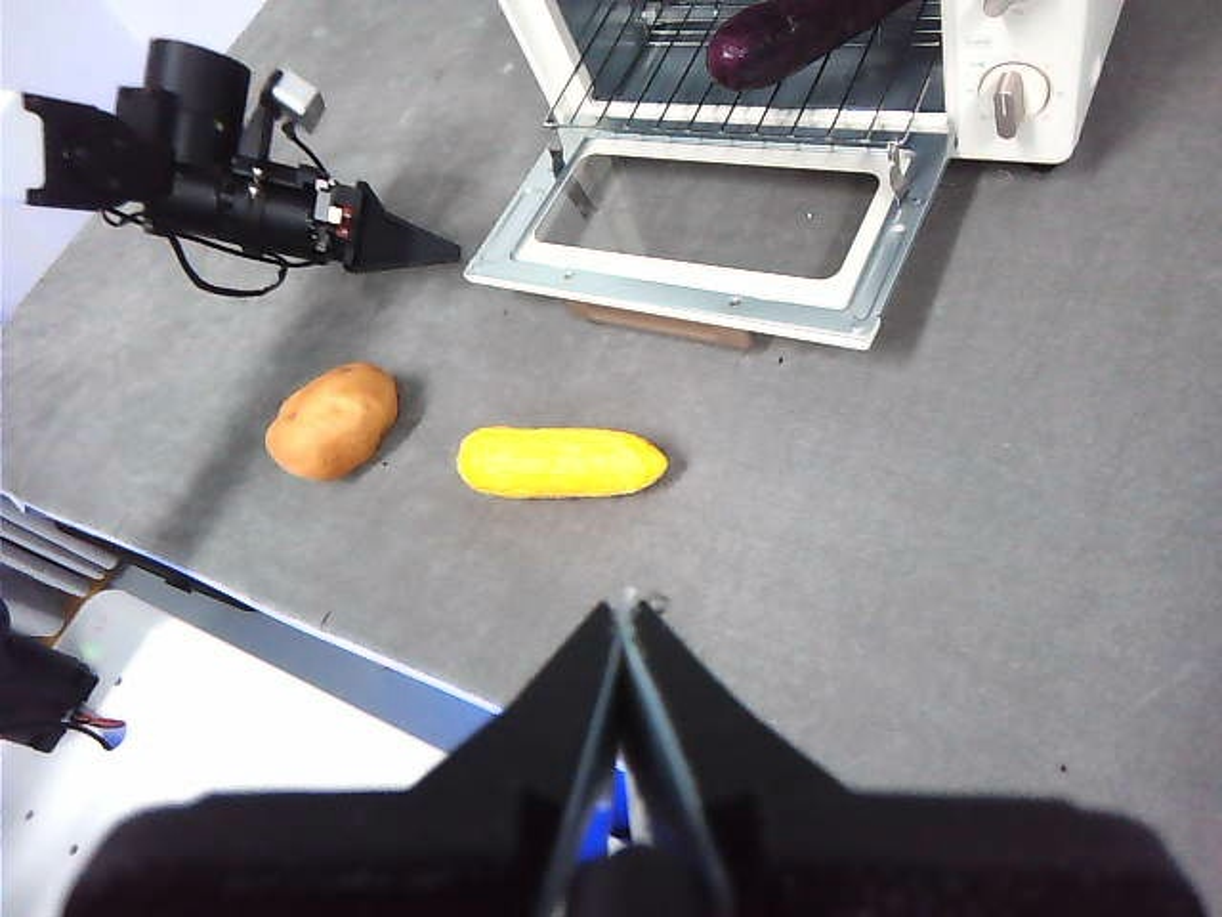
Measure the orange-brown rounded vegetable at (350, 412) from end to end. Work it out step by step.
True span ≈ 9.2 cm
Endpoints: (276, 462), (394, 383)
Apparent span = √((394 - 276)² + (462 - 383)²) = 142 px
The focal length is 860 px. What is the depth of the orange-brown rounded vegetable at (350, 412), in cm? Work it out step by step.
Depth = focal length × true span / apparent span = 860 × 9.2 / 142 = 55.7 cm
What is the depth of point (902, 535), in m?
0.457
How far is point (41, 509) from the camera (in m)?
0.696
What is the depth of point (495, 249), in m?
0.603
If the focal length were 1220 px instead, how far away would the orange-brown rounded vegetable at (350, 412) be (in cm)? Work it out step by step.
Depth = focal length × true span / apparent span = 1220 × 9.2 / 142 = 79.0 cm
